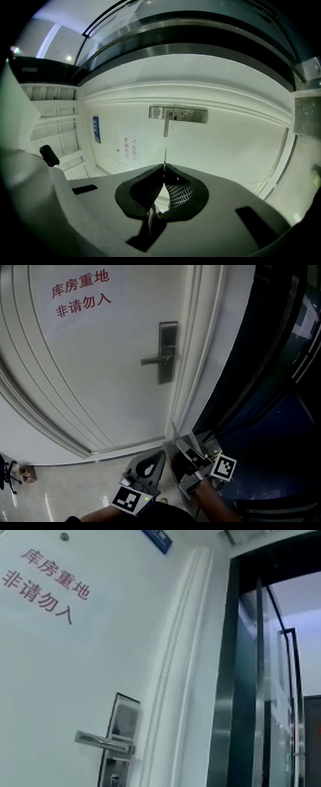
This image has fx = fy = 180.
What's the range from the camera to the lock plate seen at [115, 759]? Answer in inches.
around 15.5 inches
Is the point at [226, 779] further away from the camera than the point at [233, 623]?
no
I want to know how far the lock plate seen at [115, 759] is from the point at [191, 576]. Answer in inches.
around 29.4 inches
Depth reading at the point at [101, 761]? Answer in inches.
around 15.0 inches
Is it the point at [85, 598] or the point at [197, 686] that's closer to the camera?
the point at [85, 598]
Can you tell how far the point at [64, 623] is from the camera? Answer in inches.
around 16.6 inches
What is the depth value of the point at [191, 576]? Answer in inches.
around 31.7 inches
